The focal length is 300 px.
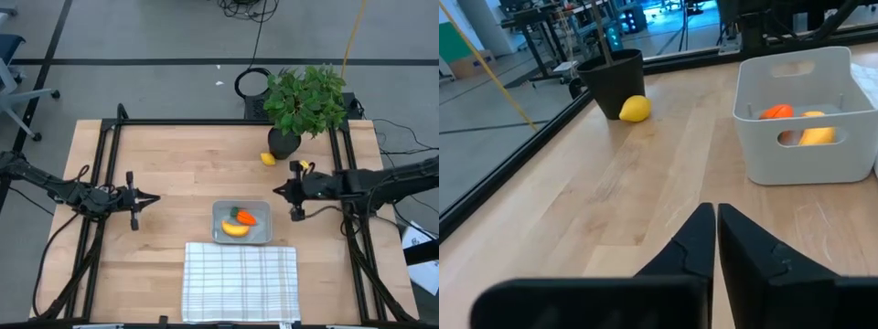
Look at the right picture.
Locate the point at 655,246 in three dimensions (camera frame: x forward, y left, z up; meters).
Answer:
(0.279, 0.002, -0.077)

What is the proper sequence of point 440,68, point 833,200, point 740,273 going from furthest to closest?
1. point 440,68
2. point 833,200
3. point 740,273

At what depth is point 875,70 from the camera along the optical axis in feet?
1.404

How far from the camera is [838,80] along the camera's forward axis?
38.4 cm

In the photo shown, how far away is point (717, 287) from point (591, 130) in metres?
0.403

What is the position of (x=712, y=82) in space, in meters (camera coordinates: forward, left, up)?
(0.612, -0.113, 0.173)

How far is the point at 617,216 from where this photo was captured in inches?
13.06

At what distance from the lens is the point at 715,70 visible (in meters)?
0.668

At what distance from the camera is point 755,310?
6.4cm

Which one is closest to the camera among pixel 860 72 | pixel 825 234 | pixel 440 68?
pixel 825 234

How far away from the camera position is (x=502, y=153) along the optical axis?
2779 millimetres

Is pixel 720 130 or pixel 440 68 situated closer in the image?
pixel 720 130

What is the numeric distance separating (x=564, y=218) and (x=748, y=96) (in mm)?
302

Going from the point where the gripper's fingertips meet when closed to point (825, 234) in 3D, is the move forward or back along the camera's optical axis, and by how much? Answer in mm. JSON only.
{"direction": "forward", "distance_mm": 128}

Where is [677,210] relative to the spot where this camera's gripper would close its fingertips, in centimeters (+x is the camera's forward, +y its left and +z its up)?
(20.5, 0.1, -2.9)

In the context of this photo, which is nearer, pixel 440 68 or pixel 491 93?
pixel 491 93

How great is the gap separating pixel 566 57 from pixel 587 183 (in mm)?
4317

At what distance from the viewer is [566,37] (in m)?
4.094

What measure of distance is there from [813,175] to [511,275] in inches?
12.29

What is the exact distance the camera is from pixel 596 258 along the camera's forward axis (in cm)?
28.7

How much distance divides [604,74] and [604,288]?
50.2 cm

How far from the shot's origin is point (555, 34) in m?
4.007

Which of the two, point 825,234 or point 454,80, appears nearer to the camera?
point 825,234

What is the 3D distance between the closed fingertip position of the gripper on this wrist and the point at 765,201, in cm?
19.9

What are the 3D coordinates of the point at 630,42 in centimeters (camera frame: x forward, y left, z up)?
(458.6, 41.2, 186.0)

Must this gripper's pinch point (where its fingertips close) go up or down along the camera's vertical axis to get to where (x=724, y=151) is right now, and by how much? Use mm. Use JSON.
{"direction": "up", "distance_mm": 38}

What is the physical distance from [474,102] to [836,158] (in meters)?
5.264
